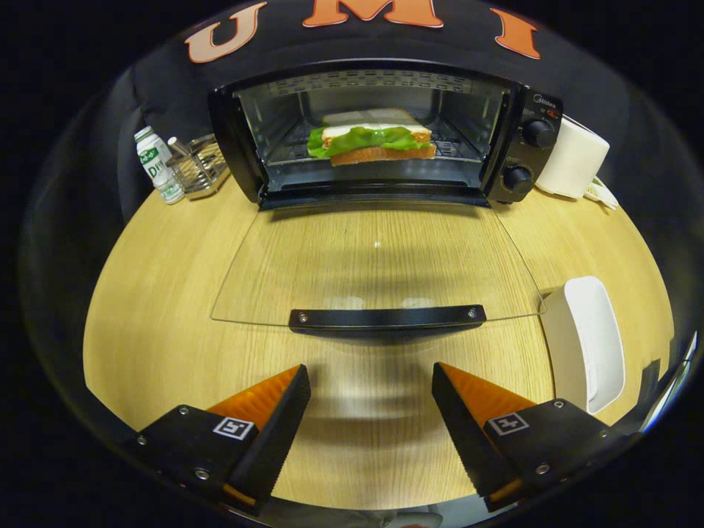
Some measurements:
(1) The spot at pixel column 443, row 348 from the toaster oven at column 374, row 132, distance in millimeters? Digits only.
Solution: 218
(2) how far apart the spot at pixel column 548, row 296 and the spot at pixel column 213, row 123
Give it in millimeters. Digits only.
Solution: 361
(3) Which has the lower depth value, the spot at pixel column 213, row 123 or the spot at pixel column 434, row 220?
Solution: spot at pixel column 213, row 123
